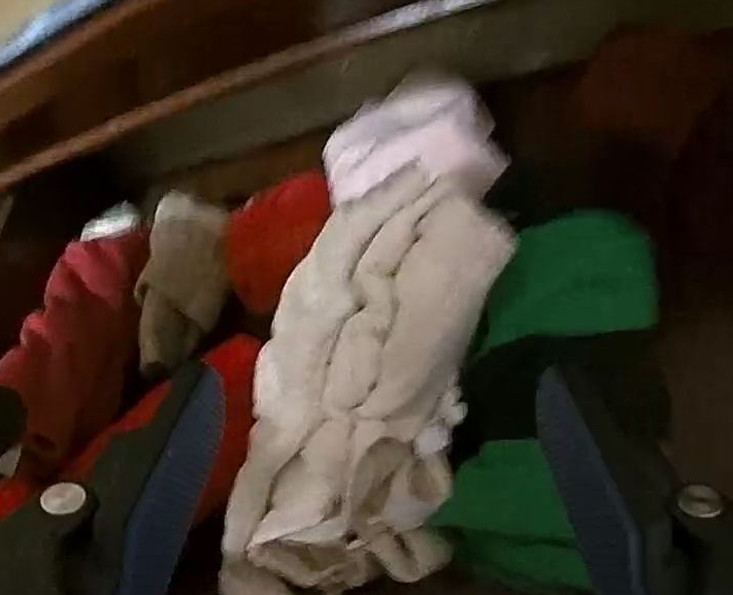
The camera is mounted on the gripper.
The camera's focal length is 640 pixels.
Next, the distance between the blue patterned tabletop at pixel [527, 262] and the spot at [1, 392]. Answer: not in frame
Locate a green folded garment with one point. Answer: [566, 294]
